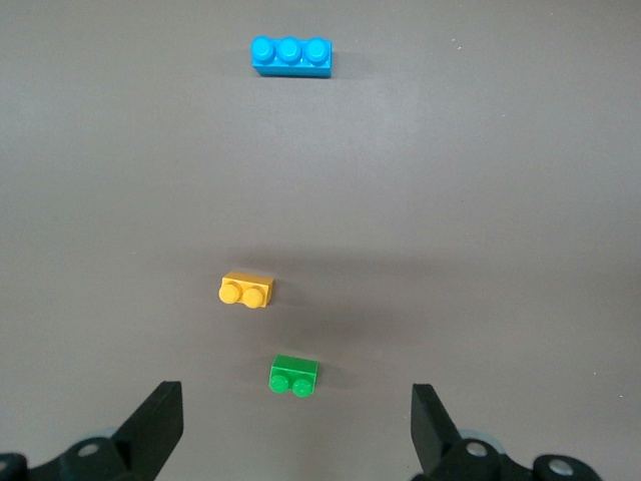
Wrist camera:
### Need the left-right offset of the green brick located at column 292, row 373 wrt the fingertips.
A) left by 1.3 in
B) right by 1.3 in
A)

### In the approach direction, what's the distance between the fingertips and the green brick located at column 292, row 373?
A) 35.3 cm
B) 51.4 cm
A)

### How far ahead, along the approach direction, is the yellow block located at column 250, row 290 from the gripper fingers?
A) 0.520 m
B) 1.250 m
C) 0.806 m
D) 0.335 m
D)

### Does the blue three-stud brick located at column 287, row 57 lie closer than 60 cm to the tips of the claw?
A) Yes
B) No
A)

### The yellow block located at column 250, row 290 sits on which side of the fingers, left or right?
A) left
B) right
A)

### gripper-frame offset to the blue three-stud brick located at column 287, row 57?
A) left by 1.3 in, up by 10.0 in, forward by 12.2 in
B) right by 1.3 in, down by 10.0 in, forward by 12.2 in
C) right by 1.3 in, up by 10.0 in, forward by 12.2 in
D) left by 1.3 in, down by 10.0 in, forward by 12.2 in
A)

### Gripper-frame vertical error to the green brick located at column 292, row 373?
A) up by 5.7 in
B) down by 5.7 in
B)

